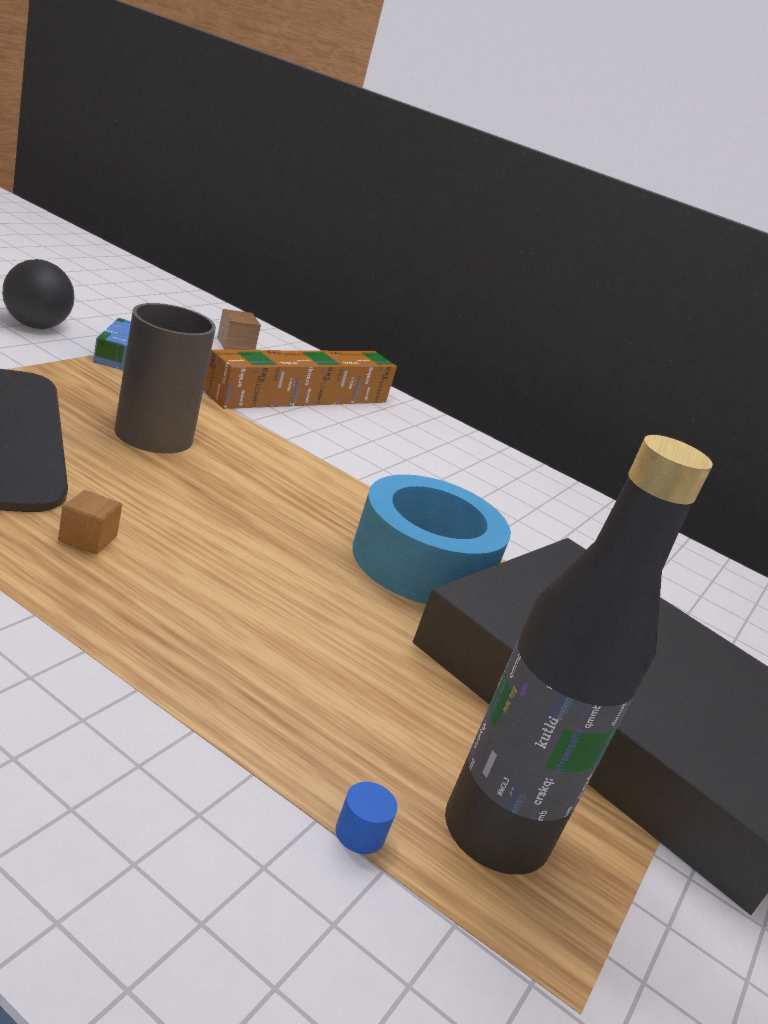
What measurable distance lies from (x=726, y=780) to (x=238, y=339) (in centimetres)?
69.3

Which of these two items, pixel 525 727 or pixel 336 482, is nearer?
pixel 525 727

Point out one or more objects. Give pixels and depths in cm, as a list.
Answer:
- cylinder (366,817): 43.9 cm
- mug (163,377): 71.5 cm

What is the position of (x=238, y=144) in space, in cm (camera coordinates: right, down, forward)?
(-20.2, -50.9, 125.5)

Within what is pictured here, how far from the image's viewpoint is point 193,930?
388 millimetres

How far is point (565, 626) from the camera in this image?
0.404 m

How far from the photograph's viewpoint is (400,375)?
3.976ft

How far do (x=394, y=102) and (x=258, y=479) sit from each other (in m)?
0.607

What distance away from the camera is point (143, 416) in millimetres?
731

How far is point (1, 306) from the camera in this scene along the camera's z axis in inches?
36.52

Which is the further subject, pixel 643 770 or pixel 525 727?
pixel 643 770

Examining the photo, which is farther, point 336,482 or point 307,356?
point 307,356

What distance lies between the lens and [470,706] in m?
0.572

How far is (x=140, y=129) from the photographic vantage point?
1.341 m

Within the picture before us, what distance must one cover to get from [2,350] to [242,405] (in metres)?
0.224

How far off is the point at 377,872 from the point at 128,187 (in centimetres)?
122.1

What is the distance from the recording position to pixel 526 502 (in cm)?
86.9

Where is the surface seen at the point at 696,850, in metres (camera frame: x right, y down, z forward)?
(0.172, 0.186, 0.498)
